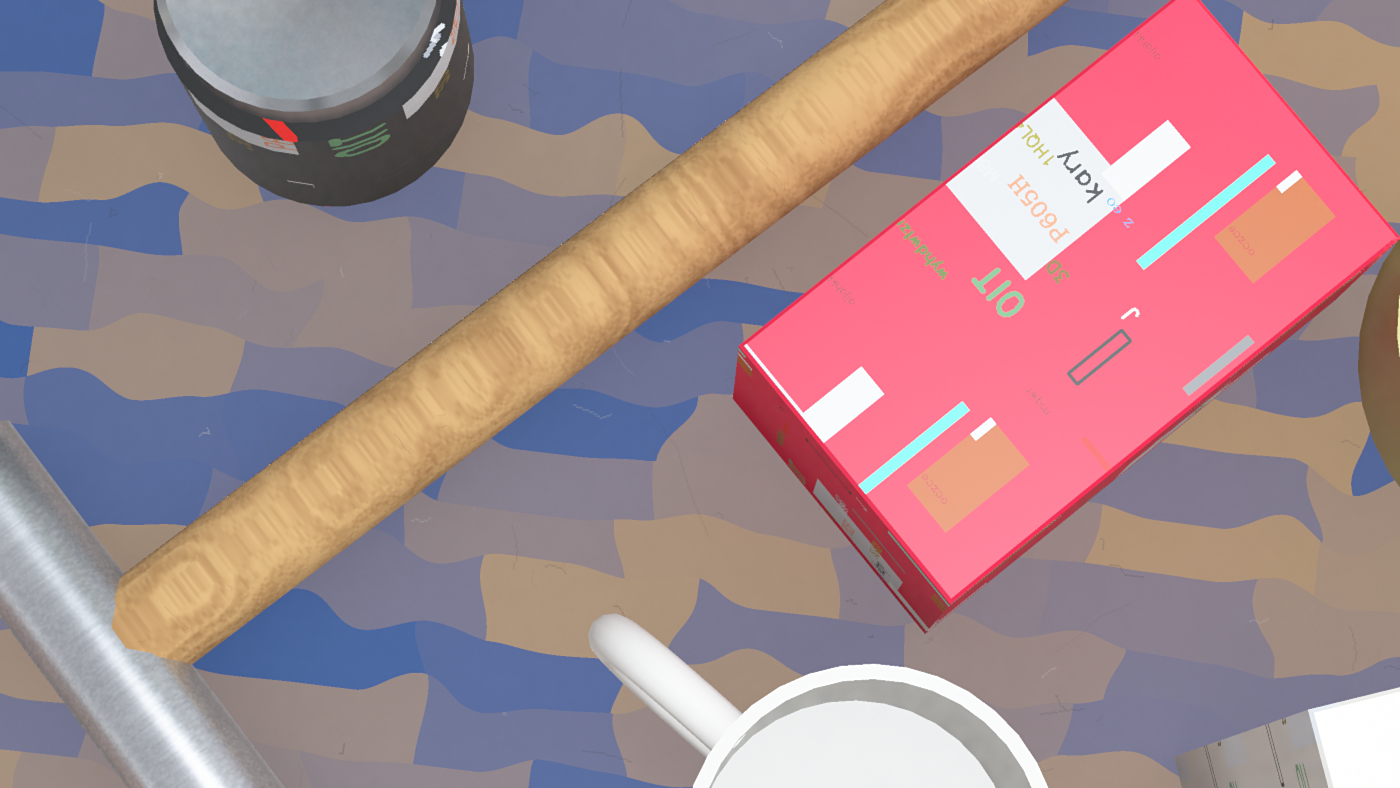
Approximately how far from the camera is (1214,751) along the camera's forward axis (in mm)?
800

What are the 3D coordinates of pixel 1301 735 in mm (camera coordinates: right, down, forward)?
(107, 61, 693)

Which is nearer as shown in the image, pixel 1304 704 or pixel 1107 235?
pixel 1107 235

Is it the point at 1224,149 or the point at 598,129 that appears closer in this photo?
the point at 1224,149

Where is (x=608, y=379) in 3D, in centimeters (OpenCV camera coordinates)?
(-2.0, -0.3, 87.3)

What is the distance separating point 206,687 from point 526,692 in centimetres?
7.0

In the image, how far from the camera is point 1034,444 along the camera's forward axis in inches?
31.09

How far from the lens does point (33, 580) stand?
0.839 m

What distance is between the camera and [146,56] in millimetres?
882

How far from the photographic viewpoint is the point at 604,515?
86.9 cm

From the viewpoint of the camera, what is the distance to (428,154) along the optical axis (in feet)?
2.819

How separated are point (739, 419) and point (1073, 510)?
0.080m

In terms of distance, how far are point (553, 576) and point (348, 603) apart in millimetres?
46

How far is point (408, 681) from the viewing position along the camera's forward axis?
0.863 metres

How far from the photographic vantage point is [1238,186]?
79.7cm

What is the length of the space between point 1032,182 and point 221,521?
19.1 centimetres
